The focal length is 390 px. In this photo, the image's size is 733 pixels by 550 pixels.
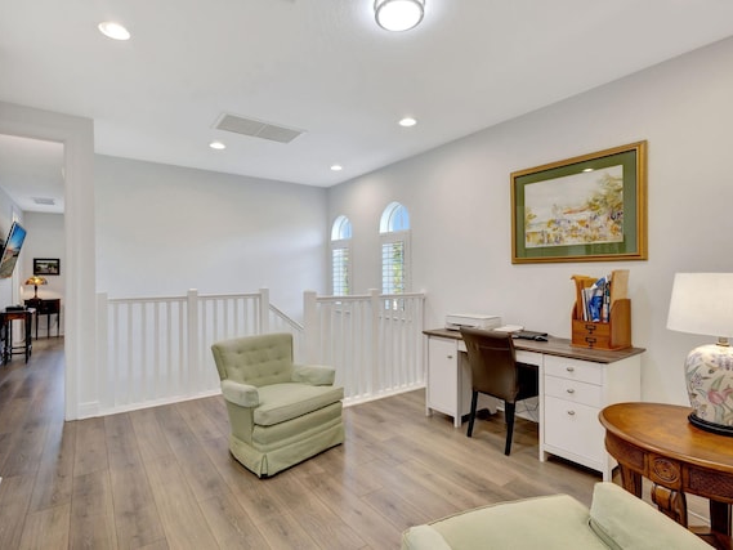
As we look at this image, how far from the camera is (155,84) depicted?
9.47 ft

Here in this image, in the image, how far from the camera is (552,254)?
330 cm

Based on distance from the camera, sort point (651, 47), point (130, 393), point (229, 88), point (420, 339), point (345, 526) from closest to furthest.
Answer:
1. point (345, 526)
2. point (651, 47)
3. point (229, 88)
4. point (130, 393)
5. point (420, 339)

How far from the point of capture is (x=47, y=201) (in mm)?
7379

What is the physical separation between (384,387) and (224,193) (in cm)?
342

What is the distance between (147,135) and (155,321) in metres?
1.88

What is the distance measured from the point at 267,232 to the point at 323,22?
156 inches

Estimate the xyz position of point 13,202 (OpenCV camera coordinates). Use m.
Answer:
(-6.50, -1.33, 7.17)

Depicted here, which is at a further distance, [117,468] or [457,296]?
[457,296]

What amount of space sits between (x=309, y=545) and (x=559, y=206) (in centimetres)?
297

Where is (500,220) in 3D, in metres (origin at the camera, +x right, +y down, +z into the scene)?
(1.26, -0.51, 3.72)

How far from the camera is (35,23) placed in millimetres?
2195

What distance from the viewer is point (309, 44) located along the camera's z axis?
7.91 ft

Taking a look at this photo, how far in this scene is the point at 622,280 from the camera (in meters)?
2.72

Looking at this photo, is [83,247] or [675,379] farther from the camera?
[83,247]

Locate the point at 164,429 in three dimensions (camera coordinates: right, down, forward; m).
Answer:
(-1.70, 1.30, 3.29)

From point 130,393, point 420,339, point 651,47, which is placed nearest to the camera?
point 651,47

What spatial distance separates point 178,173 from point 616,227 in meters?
4.92

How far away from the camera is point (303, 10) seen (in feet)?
6.92

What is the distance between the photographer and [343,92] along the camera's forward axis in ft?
9.99

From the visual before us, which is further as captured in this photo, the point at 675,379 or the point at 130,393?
the point at 130,393

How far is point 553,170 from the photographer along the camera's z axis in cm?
329

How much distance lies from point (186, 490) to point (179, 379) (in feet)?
6.13
